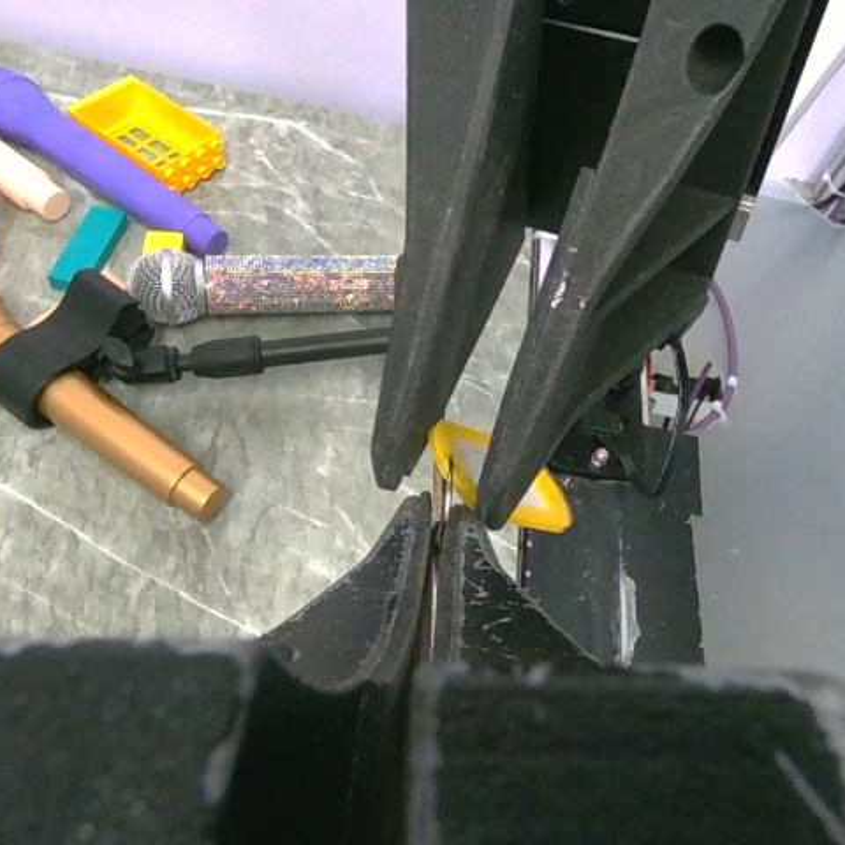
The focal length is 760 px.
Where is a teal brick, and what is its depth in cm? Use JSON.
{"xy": [90, 243], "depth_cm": 53.5}
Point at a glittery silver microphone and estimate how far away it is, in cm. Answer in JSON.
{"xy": [270, 282], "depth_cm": 52.0}
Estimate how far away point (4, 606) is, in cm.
40.9
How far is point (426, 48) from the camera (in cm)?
12.2
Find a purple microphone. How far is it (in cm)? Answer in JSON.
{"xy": [94, 155], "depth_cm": 55.6}
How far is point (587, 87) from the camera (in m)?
0.149
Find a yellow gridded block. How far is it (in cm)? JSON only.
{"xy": [146, 132], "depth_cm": 60.0}
